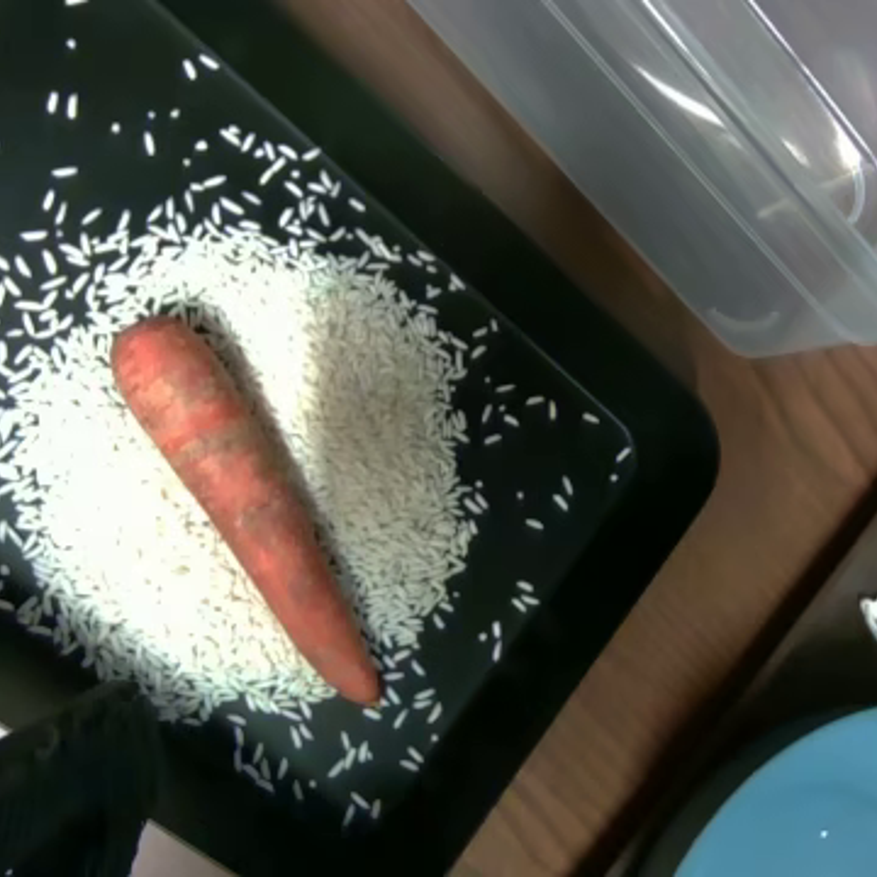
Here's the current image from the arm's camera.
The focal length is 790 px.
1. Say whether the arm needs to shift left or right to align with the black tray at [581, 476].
Right
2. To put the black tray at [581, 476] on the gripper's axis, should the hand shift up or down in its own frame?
Down
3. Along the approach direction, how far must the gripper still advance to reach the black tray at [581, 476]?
6.9in
